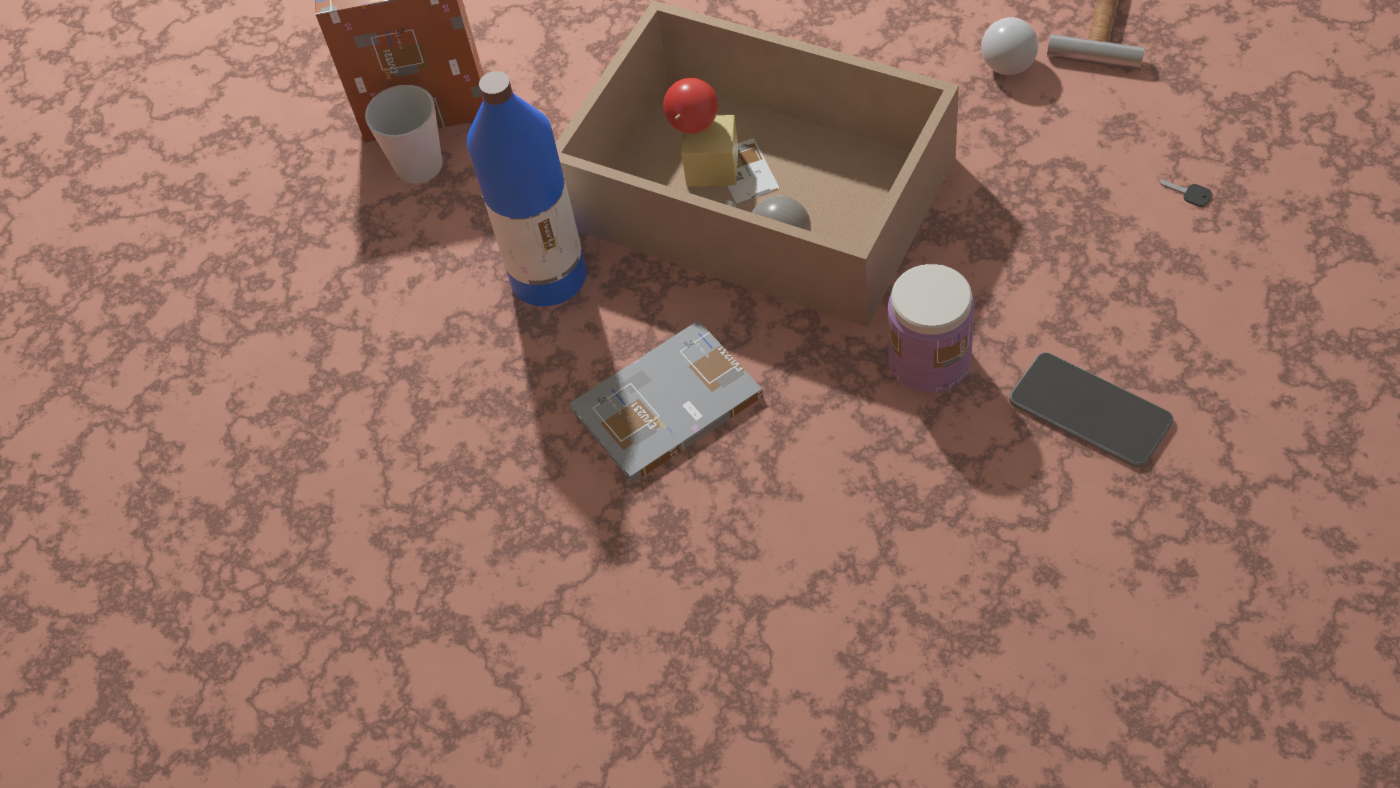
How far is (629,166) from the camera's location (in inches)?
78.33

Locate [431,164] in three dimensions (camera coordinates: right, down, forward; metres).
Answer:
(-0.317, -0.271, 1.993)

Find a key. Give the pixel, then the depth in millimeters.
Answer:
(1191, 193), 1887 millimeters

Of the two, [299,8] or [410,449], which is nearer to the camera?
[410,449]

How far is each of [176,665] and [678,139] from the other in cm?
82.4

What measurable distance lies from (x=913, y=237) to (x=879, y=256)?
12.5 centimetres

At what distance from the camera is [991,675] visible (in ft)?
5.240

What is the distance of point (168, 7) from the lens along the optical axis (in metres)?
2.225

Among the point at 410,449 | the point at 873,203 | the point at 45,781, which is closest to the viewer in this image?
the point at 45,781

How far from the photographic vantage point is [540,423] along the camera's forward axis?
5.921ft

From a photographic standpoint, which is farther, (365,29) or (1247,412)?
(365,29)

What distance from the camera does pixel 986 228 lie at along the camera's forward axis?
1892 mm

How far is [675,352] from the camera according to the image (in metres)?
1.822

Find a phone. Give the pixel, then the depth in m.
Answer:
(1091, 409), 1.738 m

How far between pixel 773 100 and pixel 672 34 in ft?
0.465

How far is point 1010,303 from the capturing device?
6.010 ft

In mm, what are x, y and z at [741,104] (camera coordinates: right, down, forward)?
(50, -348, 2027)

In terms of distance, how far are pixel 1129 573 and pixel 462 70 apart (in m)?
0.955

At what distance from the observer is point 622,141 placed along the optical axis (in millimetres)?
1995
